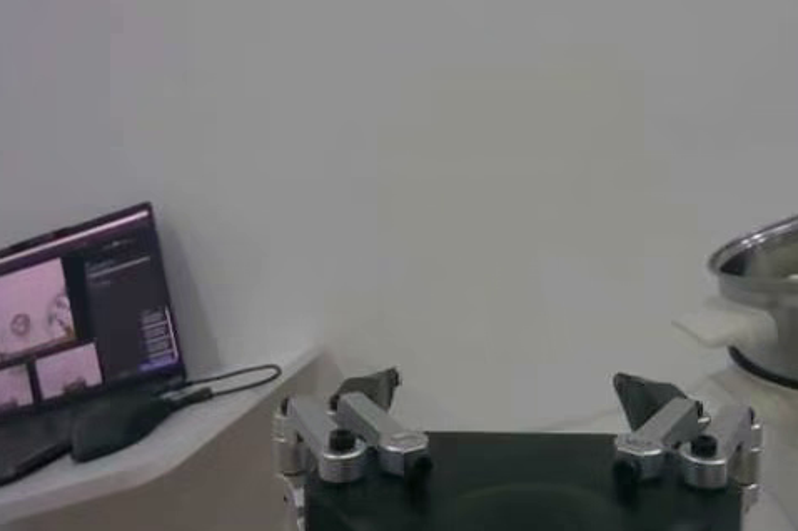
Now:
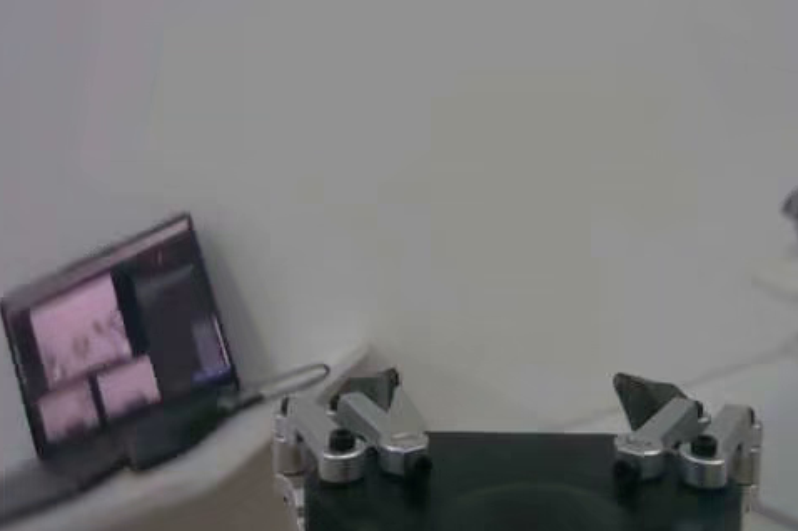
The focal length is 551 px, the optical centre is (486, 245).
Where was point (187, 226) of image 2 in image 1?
[147, 216]
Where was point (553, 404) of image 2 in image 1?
[493, 419]
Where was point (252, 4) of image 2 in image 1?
[236, 6]
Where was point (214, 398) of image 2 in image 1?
[160, 390]
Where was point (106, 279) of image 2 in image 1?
[54, 262]
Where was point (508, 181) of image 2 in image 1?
[469, 204]
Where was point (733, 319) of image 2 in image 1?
[666, 352]
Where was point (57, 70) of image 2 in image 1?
[24, 46]
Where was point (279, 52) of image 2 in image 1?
[258, 56]
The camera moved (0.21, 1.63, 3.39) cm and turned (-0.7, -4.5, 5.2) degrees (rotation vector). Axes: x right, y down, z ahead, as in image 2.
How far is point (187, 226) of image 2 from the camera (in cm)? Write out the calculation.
In image 1: (147, 216)
Lens distortion: small
Corrected for the turn = (147, 216) rotated by (0.7, 4.5, -5.2) degrees = (202, 238)
Shift in x = 202 - 187 = 15 px
Pixels from centre = 202 - 486 = -284 px
Depth = (focal length * move right - pixels from centre * move ahead) / shift = (551 * 0.21 - (-284) * 3.39) / 15 = (115.71 - (-962.76)) / 15 = 1078.47 / 15 = 71.9 cm
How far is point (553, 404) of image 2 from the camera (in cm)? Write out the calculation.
In image 1: (493, 419)
Lens distortion: small
Corrected for the turn = (493, 419) rotated by (0.7, 4.5, -5.2) degrees = (552, 409)
Shift in y = 409 - 404 = 5 px, too small to triangulate
Depth ~ 71.0 cm
